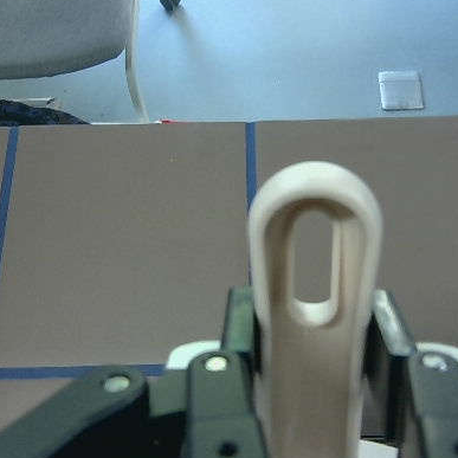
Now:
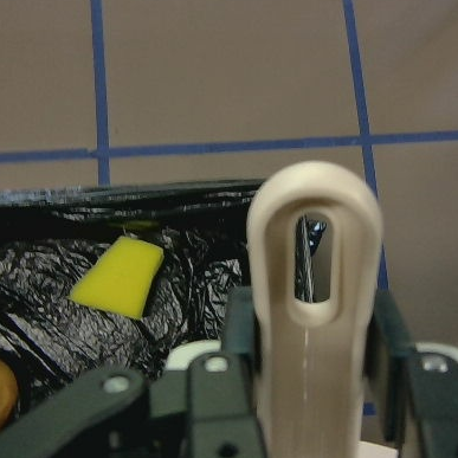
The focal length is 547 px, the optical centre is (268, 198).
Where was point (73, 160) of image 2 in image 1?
hidden
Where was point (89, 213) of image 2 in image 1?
hidden
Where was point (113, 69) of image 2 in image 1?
hidden
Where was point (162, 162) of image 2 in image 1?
hidden
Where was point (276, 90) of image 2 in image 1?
[430, 301]
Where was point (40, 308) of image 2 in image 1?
out of view
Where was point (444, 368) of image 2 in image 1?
on the gripper
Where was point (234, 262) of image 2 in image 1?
out of view
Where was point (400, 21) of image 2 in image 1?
out of view
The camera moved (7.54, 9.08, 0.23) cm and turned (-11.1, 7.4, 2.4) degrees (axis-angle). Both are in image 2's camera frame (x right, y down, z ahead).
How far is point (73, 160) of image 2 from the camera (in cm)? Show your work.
Same point in image 1: hidden, so can't triangulate
Depth ≈ 47.8 cm
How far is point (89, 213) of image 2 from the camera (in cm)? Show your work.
Same point in image 1: hidden, so can't triangulate
Depth ≈ 39.3 cm
